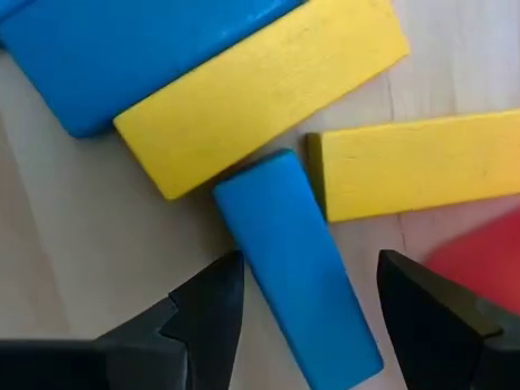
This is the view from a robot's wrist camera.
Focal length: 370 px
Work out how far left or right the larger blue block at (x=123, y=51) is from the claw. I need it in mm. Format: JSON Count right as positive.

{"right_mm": -45}

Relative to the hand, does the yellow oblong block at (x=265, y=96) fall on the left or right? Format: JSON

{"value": "left"}

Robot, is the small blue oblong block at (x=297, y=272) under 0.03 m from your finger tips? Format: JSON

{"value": true}

